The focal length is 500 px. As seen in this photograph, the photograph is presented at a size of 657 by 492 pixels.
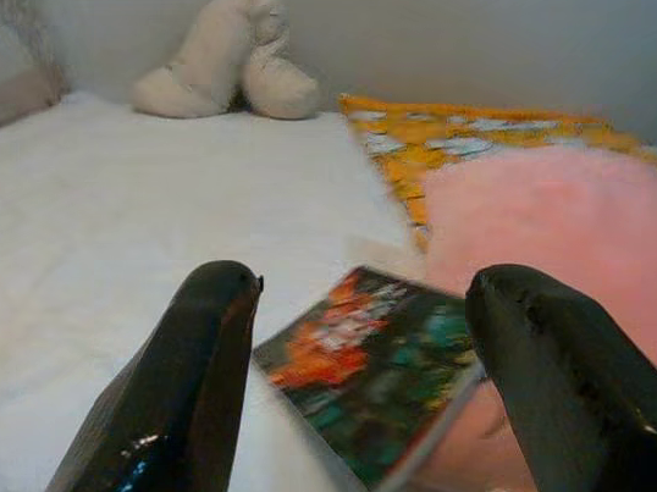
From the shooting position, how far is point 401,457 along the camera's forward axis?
0.284 m

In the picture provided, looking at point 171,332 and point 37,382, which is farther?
point 37,382

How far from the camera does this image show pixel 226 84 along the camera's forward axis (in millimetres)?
1215

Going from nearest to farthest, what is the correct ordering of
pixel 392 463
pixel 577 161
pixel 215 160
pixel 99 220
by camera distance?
pixel 392 463 → pixel 577 161 → pixel 99 220 → pixel 215 160

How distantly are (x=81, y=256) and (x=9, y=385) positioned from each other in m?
0.203

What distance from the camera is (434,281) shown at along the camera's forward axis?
1.310 ft

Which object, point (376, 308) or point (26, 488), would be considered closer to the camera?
point (26, 488)

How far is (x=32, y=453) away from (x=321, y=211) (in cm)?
47.7

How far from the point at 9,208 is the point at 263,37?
75.5 cm

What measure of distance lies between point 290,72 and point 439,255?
3.027 feet

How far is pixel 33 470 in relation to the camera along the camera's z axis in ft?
1.073

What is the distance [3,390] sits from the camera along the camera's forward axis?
1.226ft

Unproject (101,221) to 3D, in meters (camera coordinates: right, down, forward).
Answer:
(-0.294, -0.032, 0.643)

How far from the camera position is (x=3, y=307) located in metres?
0.462

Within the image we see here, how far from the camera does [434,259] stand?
0.429m

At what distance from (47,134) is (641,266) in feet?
3.265

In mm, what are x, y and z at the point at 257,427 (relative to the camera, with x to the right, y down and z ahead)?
(-52, 134, 366)

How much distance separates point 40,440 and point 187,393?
35.2 cm

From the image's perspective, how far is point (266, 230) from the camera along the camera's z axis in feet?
2.167

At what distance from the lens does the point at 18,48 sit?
1.117 meters

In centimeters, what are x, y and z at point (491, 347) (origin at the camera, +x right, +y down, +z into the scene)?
(3.2, 2.0, 9.6)

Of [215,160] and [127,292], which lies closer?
[127,292]

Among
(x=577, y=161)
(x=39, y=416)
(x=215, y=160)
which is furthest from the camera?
(x=215, y=160)
